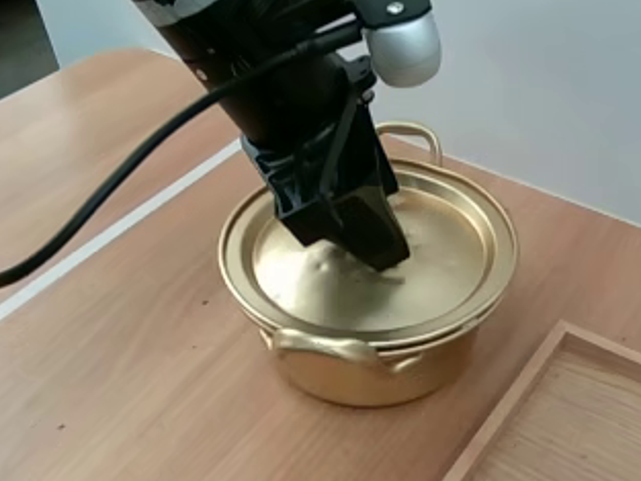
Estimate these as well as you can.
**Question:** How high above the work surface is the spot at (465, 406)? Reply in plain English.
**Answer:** The spot at (465, 406) is 0.0in above the work surface.

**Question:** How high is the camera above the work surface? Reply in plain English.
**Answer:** The lens's height over the work surface is 14.4in.

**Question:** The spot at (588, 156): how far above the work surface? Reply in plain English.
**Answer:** Measured up from the work surface, the spot at (588, 156) is at 1.7in.

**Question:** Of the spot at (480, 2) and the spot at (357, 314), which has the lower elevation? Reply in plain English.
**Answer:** Of the spot at (480, 2) and the spot at (357, 314), the spot at (357, 314) is lower.

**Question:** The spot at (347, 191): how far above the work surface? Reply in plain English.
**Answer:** The spot at (347, 191) is 5.6in above the work surface.

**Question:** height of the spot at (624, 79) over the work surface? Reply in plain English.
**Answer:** Relative to the work surface, the height of the spot at (624, 79) is 4.3in.

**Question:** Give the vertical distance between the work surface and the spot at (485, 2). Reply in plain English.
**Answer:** Measured up from the work surface, the spot at (485, 2) is at 5.3in.

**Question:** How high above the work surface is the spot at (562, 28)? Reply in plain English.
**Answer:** The spot at (562, 28) is 5.2in above the work surface.

